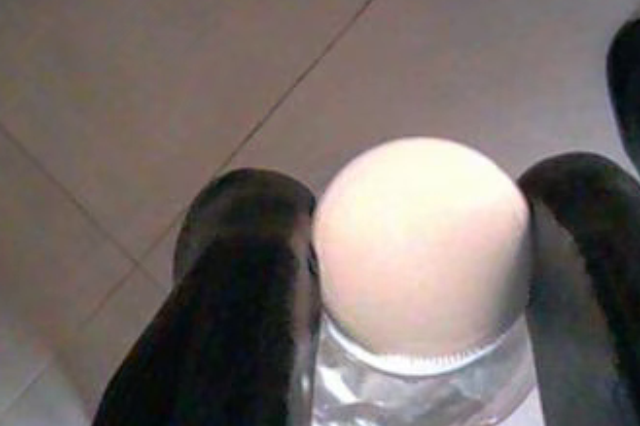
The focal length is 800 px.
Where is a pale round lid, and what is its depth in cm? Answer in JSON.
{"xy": [423, 222], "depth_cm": 8.9}
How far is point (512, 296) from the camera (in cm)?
9.2
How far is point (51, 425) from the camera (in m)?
0.870
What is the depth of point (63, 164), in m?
0.757
